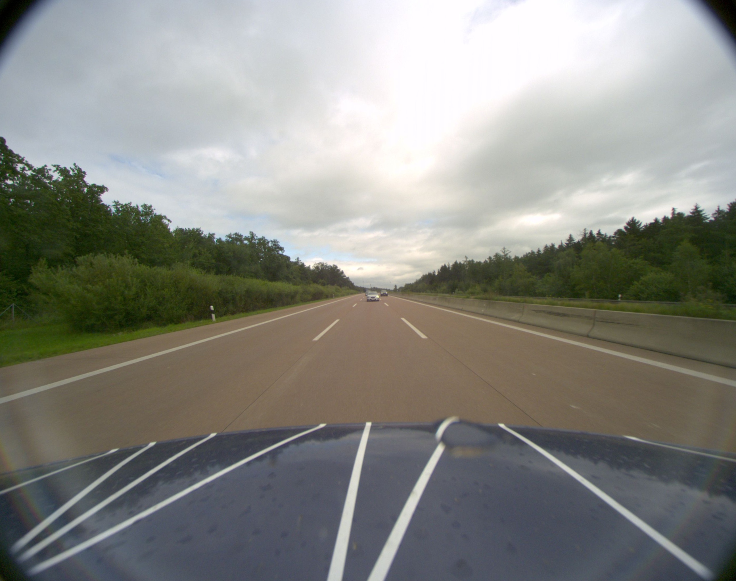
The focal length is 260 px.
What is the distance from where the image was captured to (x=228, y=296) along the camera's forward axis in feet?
71.5

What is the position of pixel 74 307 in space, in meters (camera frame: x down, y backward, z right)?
(0.74, -13.45, -15.34)

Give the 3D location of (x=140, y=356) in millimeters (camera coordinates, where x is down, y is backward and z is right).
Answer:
(1803, -7427, -6576)

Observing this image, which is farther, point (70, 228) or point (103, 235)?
point (103, 235)

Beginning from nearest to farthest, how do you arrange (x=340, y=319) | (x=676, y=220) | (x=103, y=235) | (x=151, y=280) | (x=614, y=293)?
(x=340, y=319)
(x=151, y=280)
(x=103, y=235)
(x=614, y=293)
(x=676, y=220)

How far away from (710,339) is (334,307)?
76.7 ft

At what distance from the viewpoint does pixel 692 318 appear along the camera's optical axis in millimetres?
5635

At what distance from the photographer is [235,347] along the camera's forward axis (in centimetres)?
815

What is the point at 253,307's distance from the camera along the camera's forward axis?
27.3 m

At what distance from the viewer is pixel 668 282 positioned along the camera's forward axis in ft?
119

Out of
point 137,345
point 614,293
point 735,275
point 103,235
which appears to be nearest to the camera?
point 137,345

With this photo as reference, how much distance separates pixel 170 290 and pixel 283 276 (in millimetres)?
63676

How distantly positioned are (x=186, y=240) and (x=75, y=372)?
2178 inches

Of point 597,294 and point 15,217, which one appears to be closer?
point 15,217

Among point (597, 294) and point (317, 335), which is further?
point (597, 294)

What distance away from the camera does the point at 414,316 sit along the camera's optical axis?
51.8 feet

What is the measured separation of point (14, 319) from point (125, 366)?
2699 cm

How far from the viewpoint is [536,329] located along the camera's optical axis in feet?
32.2

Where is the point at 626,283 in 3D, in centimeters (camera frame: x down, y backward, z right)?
(-166, -4398, 4373)

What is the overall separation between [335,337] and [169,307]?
43.2 feet

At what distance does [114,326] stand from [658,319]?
22472 millimetres

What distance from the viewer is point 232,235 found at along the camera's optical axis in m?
79.5

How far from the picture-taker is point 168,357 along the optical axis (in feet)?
24.1
